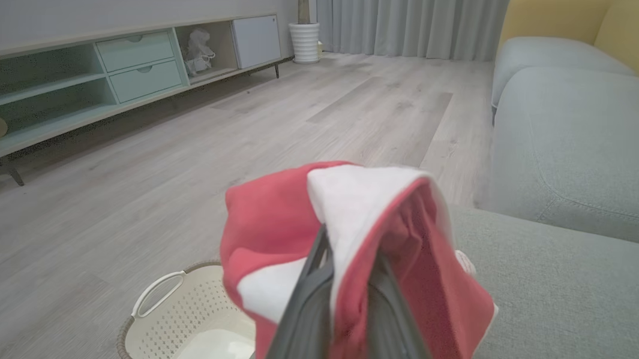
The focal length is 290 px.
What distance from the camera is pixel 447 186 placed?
1087 millimetres

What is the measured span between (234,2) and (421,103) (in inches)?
68.57

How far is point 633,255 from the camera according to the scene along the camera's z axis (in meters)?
0.281

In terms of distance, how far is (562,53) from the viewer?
1.475 meters

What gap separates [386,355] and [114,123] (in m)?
2.259

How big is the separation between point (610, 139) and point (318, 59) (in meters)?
3.108

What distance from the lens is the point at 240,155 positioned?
4.644 feet

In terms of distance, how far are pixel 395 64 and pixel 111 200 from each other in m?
2.790

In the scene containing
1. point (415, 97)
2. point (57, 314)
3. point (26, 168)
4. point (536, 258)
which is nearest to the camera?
point (536, 258)

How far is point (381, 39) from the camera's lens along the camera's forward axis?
3.539 m

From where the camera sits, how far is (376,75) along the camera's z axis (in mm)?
2722

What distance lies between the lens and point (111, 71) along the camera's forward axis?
5.020ft

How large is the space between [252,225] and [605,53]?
252.2 centimetres

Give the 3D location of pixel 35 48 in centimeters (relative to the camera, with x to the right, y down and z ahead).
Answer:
(-116.9, -53.8, 128.0)

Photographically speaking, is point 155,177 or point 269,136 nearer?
point 155,177

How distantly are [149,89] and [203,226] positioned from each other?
1.129 meters

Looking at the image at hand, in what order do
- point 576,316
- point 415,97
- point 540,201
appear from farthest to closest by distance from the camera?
point 415,97, point 540,201, point 576,316

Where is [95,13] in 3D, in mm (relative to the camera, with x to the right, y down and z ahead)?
(-1210, -897, 1697)

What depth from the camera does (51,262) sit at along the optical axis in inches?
34.48

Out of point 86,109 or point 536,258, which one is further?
point 86,109

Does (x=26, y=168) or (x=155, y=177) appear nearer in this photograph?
(x=155, y=177)

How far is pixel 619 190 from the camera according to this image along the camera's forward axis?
421 millimetres

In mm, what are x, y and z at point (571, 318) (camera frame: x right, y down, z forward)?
(218, 120, 221)
